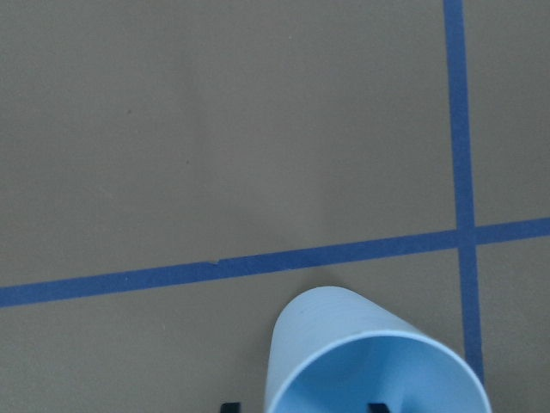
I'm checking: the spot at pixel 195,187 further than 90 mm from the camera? yep
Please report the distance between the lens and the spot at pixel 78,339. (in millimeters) Roughly 204 mm.
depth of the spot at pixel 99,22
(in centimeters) That's 18.9 cm.
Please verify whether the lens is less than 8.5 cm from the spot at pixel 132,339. nope
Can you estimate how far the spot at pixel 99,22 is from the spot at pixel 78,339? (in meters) Around 0.157 m, point to point.
